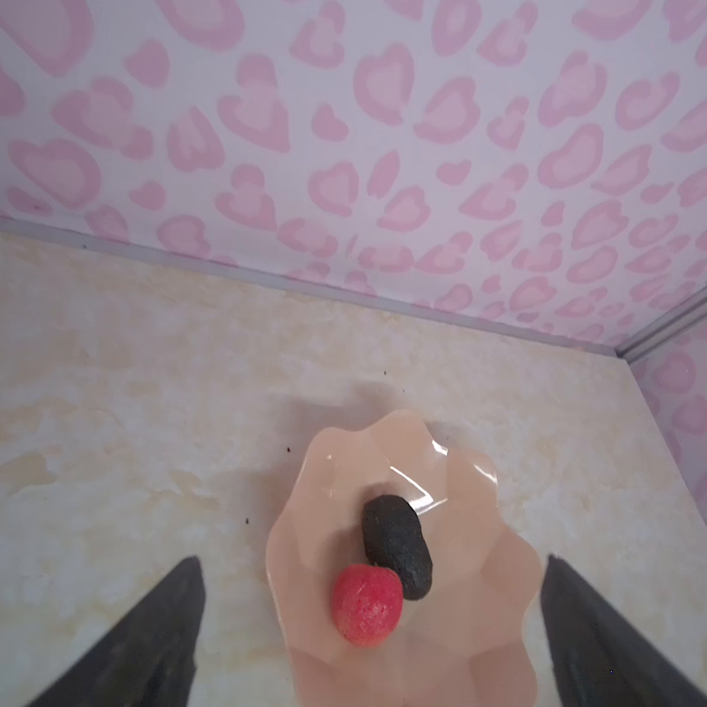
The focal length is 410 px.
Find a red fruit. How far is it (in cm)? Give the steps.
Pixel: (366, 593)
Edges: (331, 601), (401, 611)
Span in pixels = sqrt((401 - 331)^2 + (611 - 601)^2) = 71 px
Physical span ≈ 5.4 cm
Depth = focal length * physical span / span in pixels = 410 * 5.4 / 71 = 31.2 cm
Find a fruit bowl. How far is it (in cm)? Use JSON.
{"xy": [450, 663], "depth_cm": 34.2}
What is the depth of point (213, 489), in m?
0.357
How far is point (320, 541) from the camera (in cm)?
35.4
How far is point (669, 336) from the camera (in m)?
0.725
